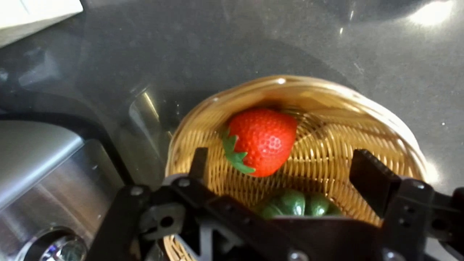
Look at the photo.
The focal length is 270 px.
Operator: Depth to the wicker basket, please. Tell me briefly.
Robot: The camera is 16.9 centimeters from the wicker basket.
Operator: How wide is the red strawberry, so I know how far to open the claw? Tell me briefly.
Robot: About 4.3 centimeters, judging by the image.
